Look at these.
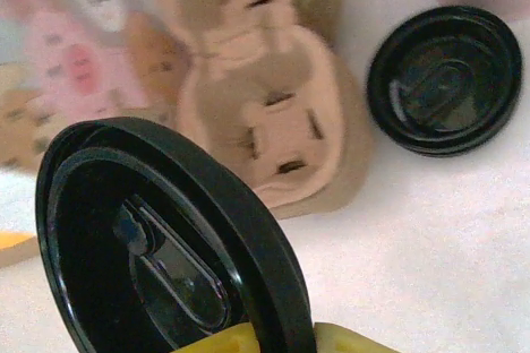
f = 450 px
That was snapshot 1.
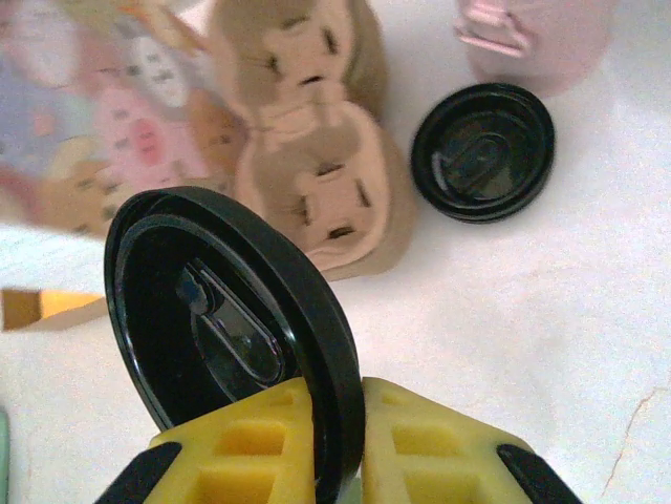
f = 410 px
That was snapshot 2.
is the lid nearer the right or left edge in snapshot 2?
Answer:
right
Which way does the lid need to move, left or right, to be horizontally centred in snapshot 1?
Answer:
left
